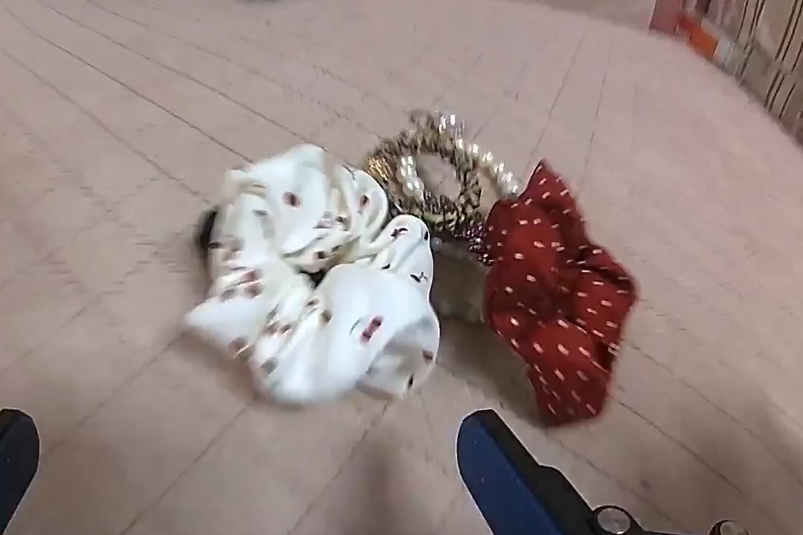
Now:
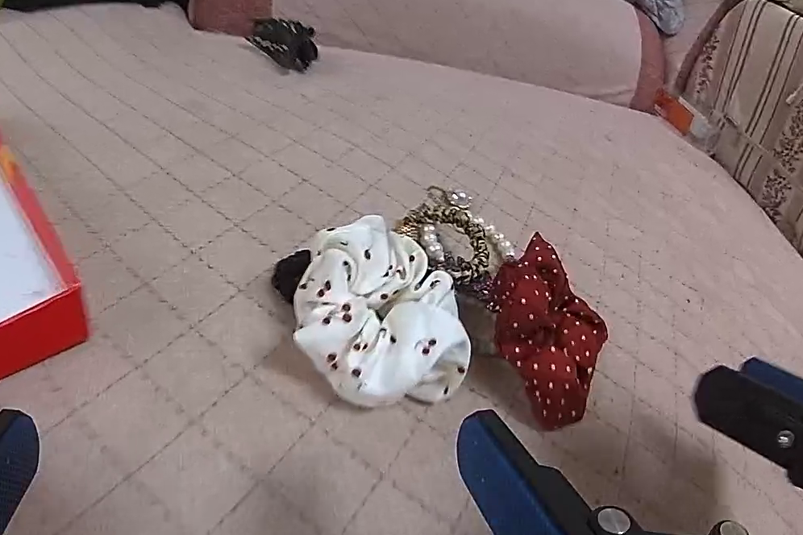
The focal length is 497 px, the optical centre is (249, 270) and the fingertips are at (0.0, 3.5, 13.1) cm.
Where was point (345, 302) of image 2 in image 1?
[255, 267]
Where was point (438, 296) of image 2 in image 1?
[401, 251]
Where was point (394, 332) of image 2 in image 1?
[328, 306]
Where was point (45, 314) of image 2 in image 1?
out of view
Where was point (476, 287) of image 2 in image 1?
[465, 233]
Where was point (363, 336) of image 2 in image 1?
[282, 314]
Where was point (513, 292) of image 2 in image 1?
[506, 243]
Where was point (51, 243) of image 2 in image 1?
out of view
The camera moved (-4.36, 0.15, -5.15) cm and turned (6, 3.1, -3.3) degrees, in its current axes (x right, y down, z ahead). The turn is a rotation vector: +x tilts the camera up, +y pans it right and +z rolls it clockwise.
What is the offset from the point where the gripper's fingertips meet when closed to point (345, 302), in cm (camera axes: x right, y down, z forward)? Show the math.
Match in image 1: (255, 267)
Lens distortion: small
Corrected for the turn = (255, 267) rotated by (-6, -3.1, 3.3) degrees = (227, 319)
Shift in x = 227 - 345 = -118 px
Pixels from centre = 227 - 249 = -22 px
Depth = (focal length * move right - pixels from centre * move ahead) / shift = (497 * (-4.36) - (-22) * (-5.15)) / (-118) = (-2166.92 - 113.3) / (-118) = -2280.22 / (-118) = 19.3 cm
Right of the camera = (x - centre x) * depth / focal length = (345 - 249) * 19.3 / 497 = 3.7 cm
Down from the camera = (y - centre y) * depth / focal length = (302 - 270) * 19.3 / 497 = 1.2 cm
Offset = (right, down, depth) - fingertips = (3.7, 1.2, 19.3) - (0.0, 3.5, 13.1) = (3.7, -2.3, 6.2) cm
Between the fingers? no
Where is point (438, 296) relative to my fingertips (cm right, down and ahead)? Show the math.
Match in image 1: (401, 251)
Lens distortion: too large to triangulate
Depth by eye ~ 21.3 cm
Right of the camera ~ 8.5 cm
Down from the camera ~ 1.2 cm
Offset = (right, down, depth) - fingertips = (8.5, 1.2, 21.3) - (0.0, 3.5, 13.1) = (8.5, -2.3, 8.2) cm
Between the fingers? no
